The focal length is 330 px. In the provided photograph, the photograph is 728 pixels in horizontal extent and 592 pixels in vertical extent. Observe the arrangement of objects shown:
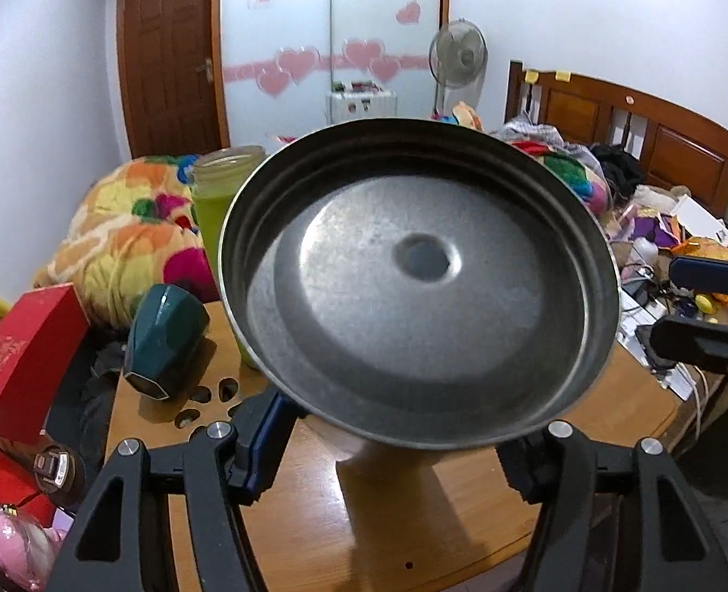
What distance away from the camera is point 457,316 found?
0.107 metres

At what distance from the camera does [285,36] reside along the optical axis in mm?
1569

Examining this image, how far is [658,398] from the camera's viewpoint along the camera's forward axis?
0.218 metres

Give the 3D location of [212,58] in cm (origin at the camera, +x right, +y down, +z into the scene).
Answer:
(-95.6, -140.8, 148.1)

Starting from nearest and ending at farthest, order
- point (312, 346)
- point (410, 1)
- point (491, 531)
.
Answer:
point (312, 346) < point (491, 531) < point (410, 1)

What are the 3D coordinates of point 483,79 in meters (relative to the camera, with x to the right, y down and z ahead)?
(0.708, -1.325, 1.629)

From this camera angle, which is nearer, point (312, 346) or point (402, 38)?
point (312, 346)

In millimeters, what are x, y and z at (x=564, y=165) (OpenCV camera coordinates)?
(516, -336, 702)

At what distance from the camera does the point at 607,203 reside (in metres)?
0.715

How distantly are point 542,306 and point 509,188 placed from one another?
0.167ft

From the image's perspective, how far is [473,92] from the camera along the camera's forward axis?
1762mm

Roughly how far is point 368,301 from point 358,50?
7.480 feet

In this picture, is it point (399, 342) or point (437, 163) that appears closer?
point (399, 342)

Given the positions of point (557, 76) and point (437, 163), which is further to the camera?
point (557, 76)

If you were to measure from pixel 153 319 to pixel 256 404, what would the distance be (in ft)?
0.725

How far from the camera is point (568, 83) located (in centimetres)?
104.9

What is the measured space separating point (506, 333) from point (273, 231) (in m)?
0.086

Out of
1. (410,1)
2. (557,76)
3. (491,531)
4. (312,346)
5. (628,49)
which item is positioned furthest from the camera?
(410,1)

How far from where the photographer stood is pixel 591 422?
0.218 m

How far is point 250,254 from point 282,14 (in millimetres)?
2236

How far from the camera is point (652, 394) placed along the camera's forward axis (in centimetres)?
22.3

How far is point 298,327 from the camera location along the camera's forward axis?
101 mm

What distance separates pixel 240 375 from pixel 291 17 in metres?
2.182
